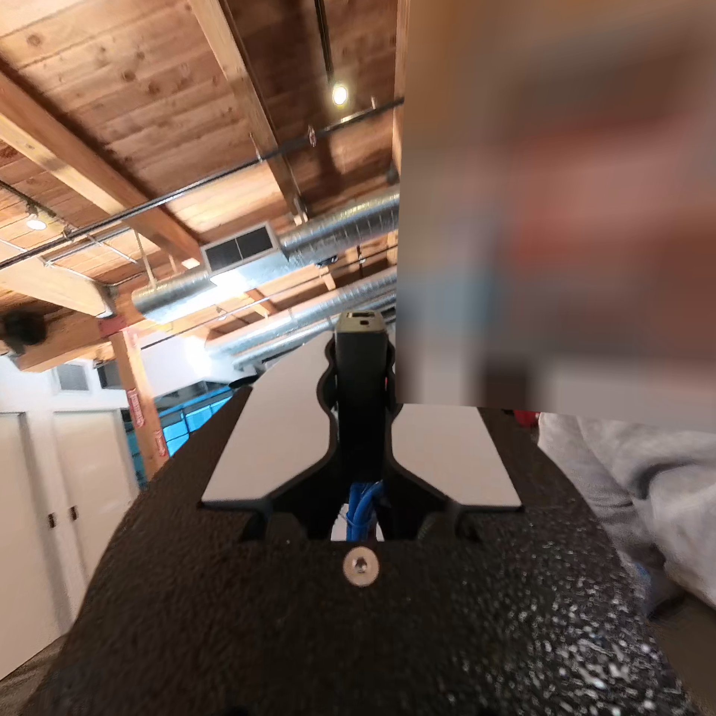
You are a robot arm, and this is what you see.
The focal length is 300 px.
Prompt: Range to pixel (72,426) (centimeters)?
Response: Estimated at 392 centimetres.

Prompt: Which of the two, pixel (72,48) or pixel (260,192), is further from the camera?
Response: Looks like pixel (260,192).

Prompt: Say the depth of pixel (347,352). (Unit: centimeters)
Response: 10 centimetres from the camera.

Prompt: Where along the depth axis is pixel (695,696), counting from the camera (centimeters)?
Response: Roughly 23 centimetres from the viewpoint.

